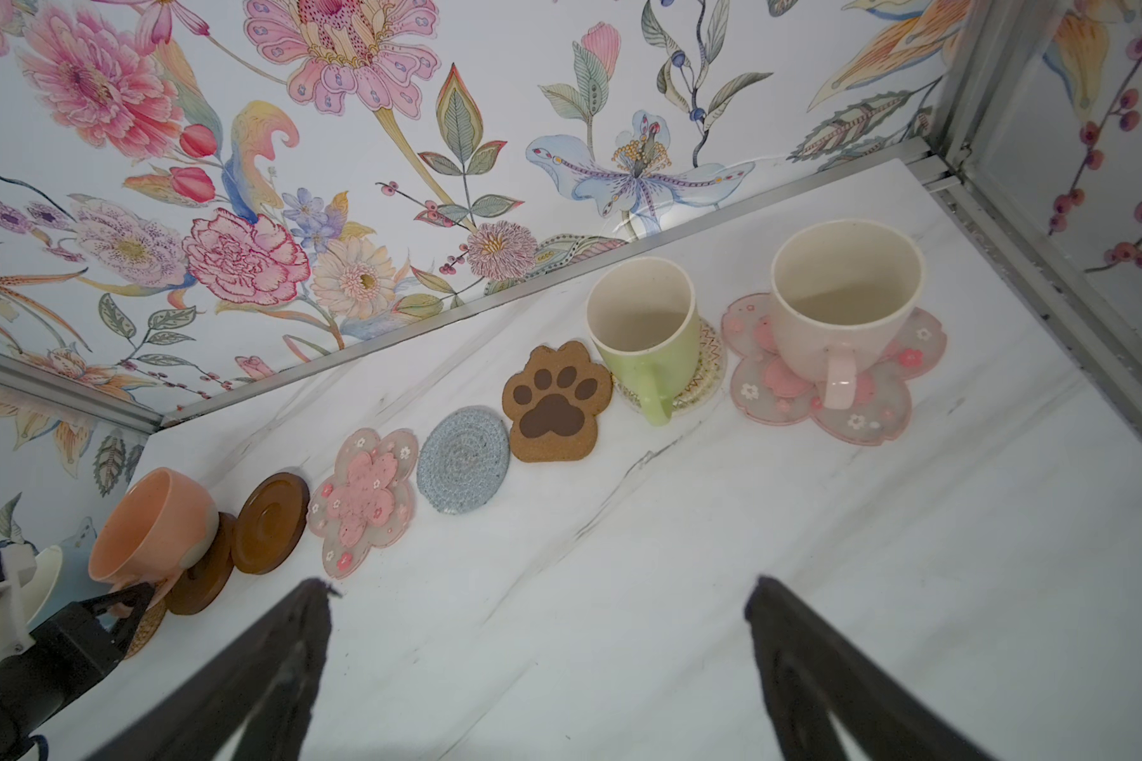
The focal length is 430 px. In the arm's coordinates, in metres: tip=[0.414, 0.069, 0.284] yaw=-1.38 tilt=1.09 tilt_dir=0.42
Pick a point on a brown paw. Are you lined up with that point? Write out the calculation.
Brown paw: pixel (556, 397)
Where the gripper would land if lowered vertically: (682, 637)
Offset right in the picture ≈ -0.085 m
Offset up in the picture ≈ 0.195 m
Picture right, in the arm's axes = (cos(yaw), sin(yaw)) = (cos(-1.38), sin(-1.38)) = (0.190, -0.982)
Picture up, in the arm's axes = (-sin(yaw), cos(yaw)) = (0.982, 0.190)
Move = offset right * picture right + offset up * picture up = -0.085 * (0.190, -0.982) + 0.195 * (0.982, 0.190) = (0.175, 0.121) m
Goal = tip + move = (0.414, 0.069) + (0.175, 0.121) = (0.589, 0.190) m
Length of the move = sqrt(0.175^2 + 0.121^2) = 0.213 m
Lined up (within 0.02 m)? 0.213 >= 0.02, so no
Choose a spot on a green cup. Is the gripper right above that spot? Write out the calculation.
Green cup: pixel (645, 302)
Where the gripper would land if lowered vertically: (682, 637)
Offset right in the picture ≈ 0.021 m (as if seen from straight overhead; perspective puts the point's pixel left of the landing spot)
Offset up in the picture ≈ 0.223 m
Picture right, in the arm's axes = (cos(yaw), sin(yaw)) = (cos(-1.38), sin(-1.38)) = (0.190, -0.982)
Picture up, in the arm's axes = (-sin(yaw), cos(yaw)) = (0.982, 0.190)
Move = offset right * picture right + offset up * picture up = 0.021 * (0.190, -0.982) + 0.223 * (0.982, 0.190) = (0.223, 0.022) m
Goal = tip + move = (0.414, 0.069) + (0.223, 0.022) = (0.637, 0.091) m
Length of the move = sqrt(0.223^2 + 0.022^2) = 0.224 m
Lined up (within 0.02 m)? 0.224 >= 0.02, so no
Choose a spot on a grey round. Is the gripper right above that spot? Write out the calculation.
Grey round: pixel (463, 455)
Where the gripper would land if lowered vertically: (682, 637)
Offset right in the picture ≈ -0.191 m
Offset up in the picture ≈ 0.155 m
Picture right, in the arm's axes = (cos(yaw), sin(yaw)) = (cos(-1.38), sin(-1.38)) = (0.190, -0.982)
Picture up, in the arm's axes = (-sin(yaw), cos(yaw)) = (0.982, 0.190)
Move = offset right * picture right + offset up * picture up = -0.191 * (0.190, -0.982) + 0.155 * (0.982, 0.190) = (0.116, 0.217) m
Goal = tip + move = (0.414, 0.069) + (0.116, 0.217) = (0.530, 0.286) m
Length of the move = sqrt(0.116^2 + 0.217^2) = 0.246 m
Lined up (within 0.02 m)? 0.246 >= 0.02, so no
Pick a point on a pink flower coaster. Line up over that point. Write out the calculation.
Pink flower coaster: pixel (361, 505)
Where the gripper would land if lowered vertically: (682, 637)
Offset right in the picture ≈ -0.321 m
Offset up in the picture ≈ 0.122 m
Picture right, in the arm's axes = (cos(yaw), sin(yaw)) = (cos(-1.38), sin(-1.38)) = (0.190, -0.982)
Picture up, in the arm's axes = (-sin(yaw), cos(yaw)) = (0.982, 0.190)
Move = offset right * picture right + offset up * picture up = -0.321 * (0.190, -0.982) + 0.122 * (0.982, 0.190) = (0.059, 0.338) m
Goal = tip + move = (0.414, 0.069) + (0.059, 0.338) = (0.473, 0.407) m
Length of the move = sqrt(0.059^2 + 0.338^2) = 0.343 m
Lined up already (within 0.02 m)? 0.343 >= 0.02, so no
